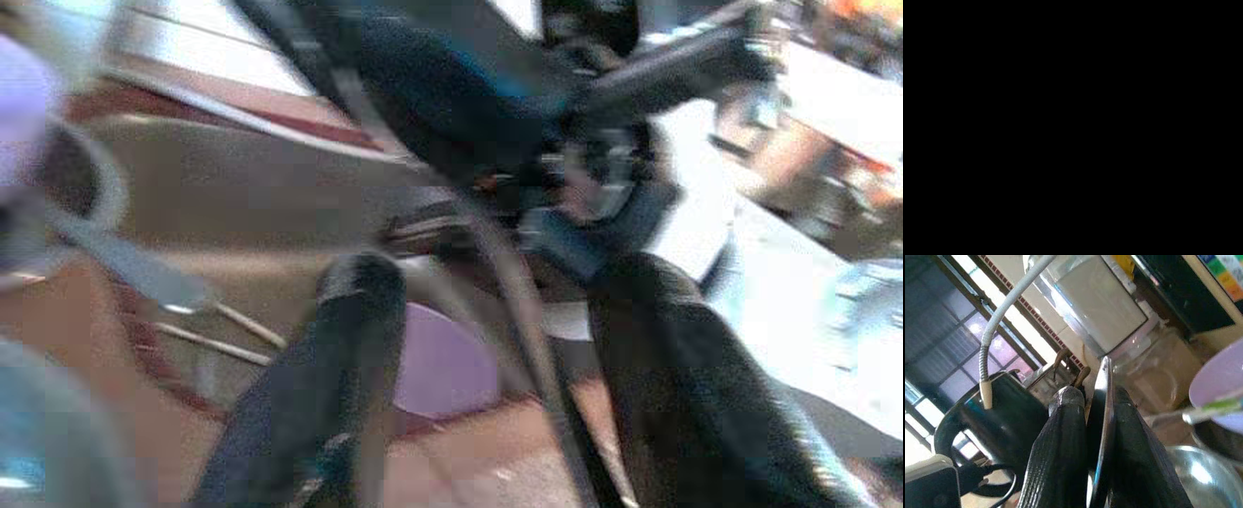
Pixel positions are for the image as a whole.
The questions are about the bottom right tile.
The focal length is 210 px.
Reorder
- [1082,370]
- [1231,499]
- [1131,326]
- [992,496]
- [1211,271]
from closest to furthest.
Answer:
[1231,499] < [1211,271] < [1131,326] < [992,496] < [1082,370]

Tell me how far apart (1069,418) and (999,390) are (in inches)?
13.89

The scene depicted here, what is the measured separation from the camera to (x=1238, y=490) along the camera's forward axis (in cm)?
15.5

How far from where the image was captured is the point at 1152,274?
0.362 meters

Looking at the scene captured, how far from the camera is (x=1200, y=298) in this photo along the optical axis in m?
0.309

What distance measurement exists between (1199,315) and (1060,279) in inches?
9.10

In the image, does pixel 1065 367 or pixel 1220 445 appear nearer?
pixel 1220 445

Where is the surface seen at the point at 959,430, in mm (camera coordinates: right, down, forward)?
(-212, 95, 391)

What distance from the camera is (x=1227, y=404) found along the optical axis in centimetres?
18.0

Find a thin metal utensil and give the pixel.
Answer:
[1101, 429]

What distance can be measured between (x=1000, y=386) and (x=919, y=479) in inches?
10.94

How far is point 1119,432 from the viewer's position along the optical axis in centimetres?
6.3

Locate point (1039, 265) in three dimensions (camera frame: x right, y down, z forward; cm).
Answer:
(-5.0, -16.4, 30.5)

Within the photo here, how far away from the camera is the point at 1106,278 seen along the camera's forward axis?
35.2 centimetres

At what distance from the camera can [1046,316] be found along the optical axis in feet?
2.946

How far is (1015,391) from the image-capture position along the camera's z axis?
412 millimetres

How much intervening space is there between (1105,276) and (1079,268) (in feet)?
0.146

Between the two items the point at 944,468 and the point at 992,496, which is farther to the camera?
the point at 992,496
